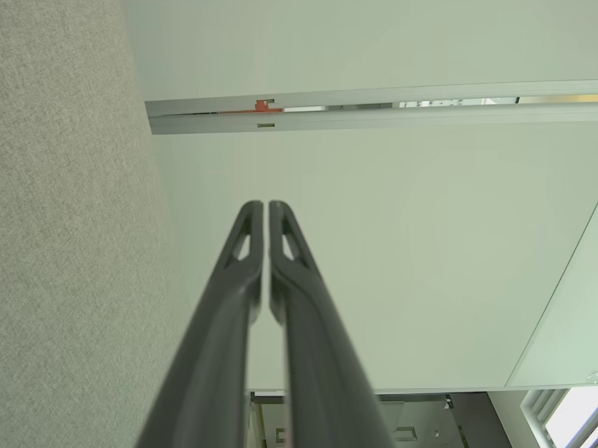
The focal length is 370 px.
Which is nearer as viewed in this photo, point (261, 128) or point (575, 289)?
point (261, 128)

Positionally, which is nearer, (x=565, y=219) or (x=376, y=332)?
(x=565, y=219)

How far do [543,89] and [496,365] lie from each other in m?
0.848

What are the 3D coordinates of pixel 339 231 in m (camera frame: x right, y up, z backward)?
(0.096, -0.015, -0.910)

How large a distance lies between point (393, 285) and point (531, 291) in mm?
354

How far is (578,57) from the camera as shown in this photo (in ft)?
2.257

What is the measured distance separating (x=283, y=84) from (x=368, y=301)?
2.107ft

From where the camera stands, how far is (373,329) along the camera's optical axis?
1135mm

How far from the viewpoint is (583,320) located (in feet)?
3.629

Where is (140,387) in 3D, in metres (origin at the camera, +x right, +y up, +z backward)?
(-0.150, -0.156, -0.349)

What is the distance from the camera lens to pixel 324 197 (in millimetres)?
849

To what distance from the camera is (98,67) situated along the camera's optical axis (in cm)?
26.9

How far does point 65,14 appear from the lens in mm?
222

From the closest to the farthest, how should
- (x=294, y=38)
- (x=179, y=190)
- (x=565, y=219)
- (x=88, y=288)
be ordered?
(x=88, y=288), (x=294, y=38), (x=179, y=190), (x=565, y=219)

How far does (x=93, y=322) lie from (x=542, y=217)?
0.956 m

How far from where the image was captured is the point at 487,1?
0.621m

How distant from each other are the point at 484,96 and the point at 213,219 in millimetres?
620

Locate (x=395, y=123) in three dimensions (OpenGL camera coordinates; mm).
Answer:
(192, 202, -748)

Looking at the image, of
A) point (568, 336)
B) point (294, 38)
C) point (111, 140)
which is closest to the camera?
point (111, 140)

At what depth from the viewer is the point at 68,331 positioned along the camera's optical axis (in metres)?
0.233

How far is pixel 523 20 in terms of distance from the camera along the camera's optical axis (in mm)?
642

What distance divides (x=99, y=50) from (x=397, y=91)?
1.866 ft

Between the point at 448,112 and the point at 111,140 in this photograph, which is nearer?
the point at 111,140
